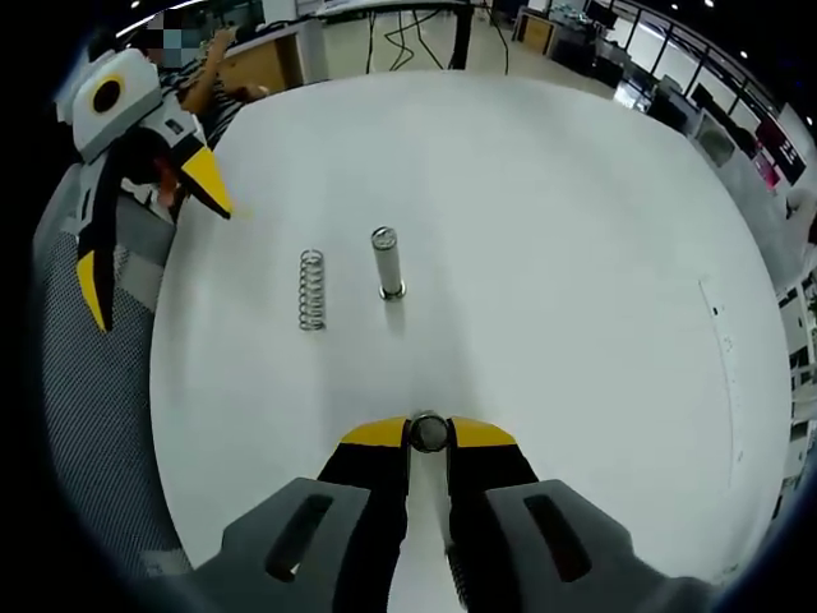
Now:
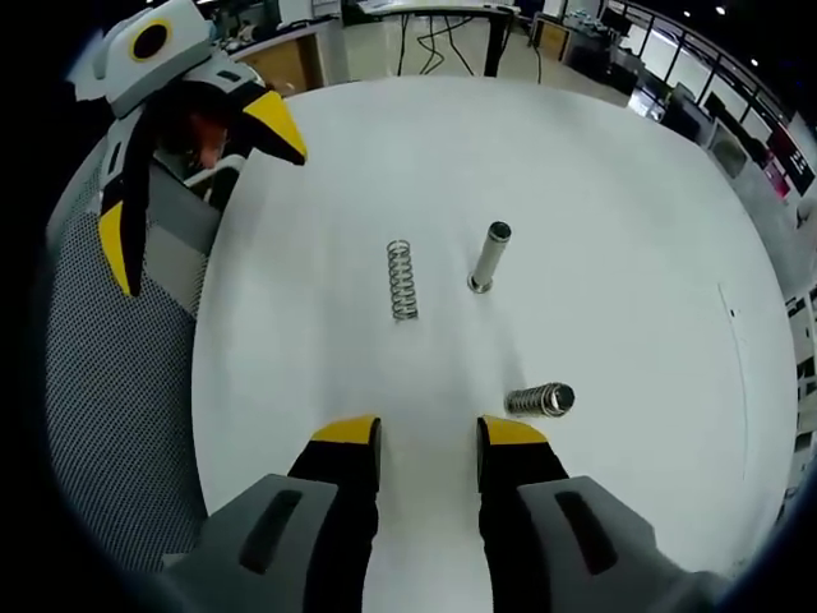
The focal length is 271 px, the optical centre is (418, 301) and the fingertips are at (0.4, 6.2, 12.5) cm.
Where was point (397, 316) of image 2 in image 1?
[305, 327]
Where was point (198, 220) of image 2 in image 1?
[155, 236]
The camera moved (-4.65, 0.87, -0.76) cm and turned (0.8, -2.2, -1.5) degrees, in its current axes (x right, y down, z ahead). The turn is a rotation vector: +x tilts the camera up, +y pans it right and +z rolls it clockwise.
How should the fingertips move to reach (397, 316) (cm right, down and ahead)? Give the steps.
Same point in image 1: (305, 327)
Lens distortion: small
Without the rotation = (305, 327) rotated by (-0.8, 2.2, 1.5) degrees = (316, 328)
Shift in x = 316 - 397 = -81 px
Pixels from centre = 316 - 418 = -102 px
Depth = (focal length * move right - pixels from centre * move ahead) / shift = (271 * (-4.65) - (-102) * (-0.76)) / (-81) = (-1260.15 - 77.52) / (-81) = -1337.67 / (-81) = 16.5 cm
Right of the camera = (x - centre x) * depth / focal length = (397 - 418) * 16.5 / 271 = -1.3 cm
Down from the camera = (y - centre y) * depth / focal length = (316 - 301) * 16.5 / 271 = 0.9 cm
From the fingertips = (right, down, depth) - fingertips = (-1.3, 0.9, 16.5) - (0.4, 6.2, 12.5) = (-1.7, -5.3, 4.0) cm
Between the fingers? no
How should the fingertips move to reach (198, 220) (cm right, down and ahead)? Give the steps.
Same point in image 1: (155, 236)
Lens distortion: too large to triangulate
Depth by eye ~ 19.1 cm
Right of the camera ~ -21.6 cm
Down from the camera ~ -8.0 cm
From the fingertips = (right, down, depth) - fingertips = (-21.6, -8.0, 19.1) - (0.4, 6.2, 12.5) = (-22.0, -14.2, 6.6) cm
Between the fingers? no
